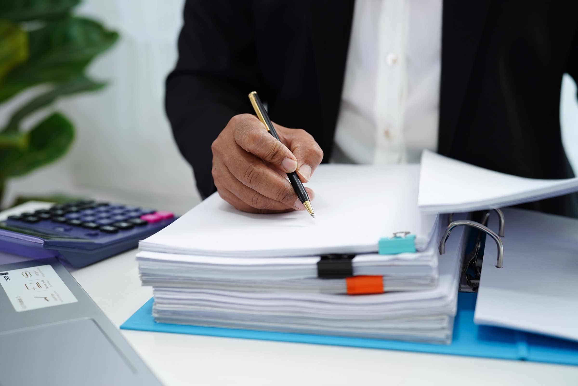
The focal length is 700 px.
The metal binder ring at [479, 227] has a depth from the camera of 47.5 centimeters.
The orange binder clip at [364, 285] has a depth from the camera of 44.1 centimeters.
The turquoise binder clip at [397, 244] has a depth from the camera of 43.8 centimeters.
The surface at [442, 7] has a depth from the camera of 71.2 centimeters.
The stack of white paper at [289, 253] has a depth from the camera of 45.1 centimeters.
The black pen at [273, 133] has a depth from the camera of 57.0 centimeters.
